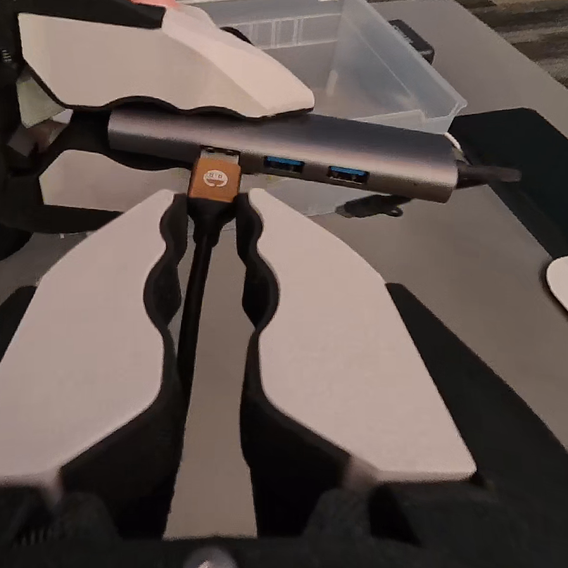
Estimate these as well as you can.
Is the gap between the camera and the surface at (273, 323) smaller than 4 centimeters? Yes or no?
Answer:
No
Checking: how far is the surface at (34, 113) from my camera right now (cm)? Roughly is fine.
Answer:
About 17 centimeters
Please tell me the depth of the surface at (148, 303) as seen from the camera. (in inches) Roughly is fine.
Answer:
About 4 inches
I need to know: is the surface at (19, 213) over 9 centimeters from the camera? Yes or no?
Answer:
Yes
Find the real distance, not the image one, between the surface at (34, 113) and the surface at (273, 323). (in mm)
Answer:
About 135 millimeters
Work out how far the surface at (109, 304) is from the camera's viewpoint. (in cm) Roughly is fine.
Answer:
About 9 centimeters
